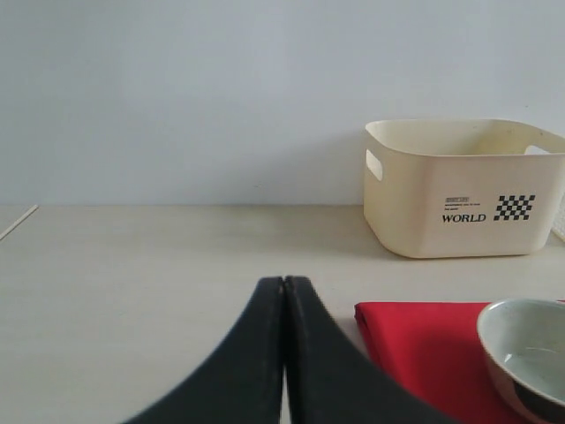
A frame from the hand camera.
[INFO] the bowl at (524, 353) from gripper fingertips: 12.1 inches
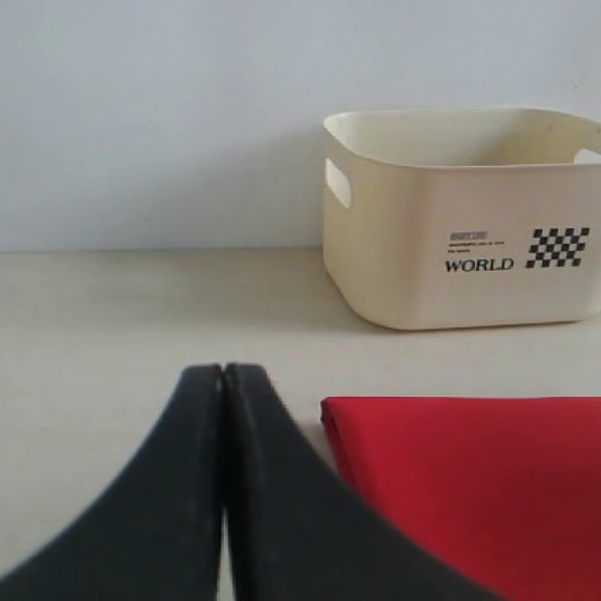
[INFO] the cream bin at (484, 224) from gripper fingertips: 17.6 inches
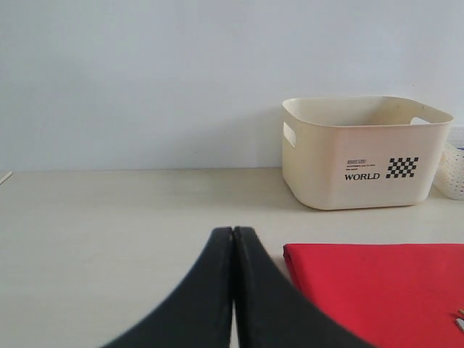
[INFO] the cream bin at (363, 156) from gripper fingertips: 17.7 inches
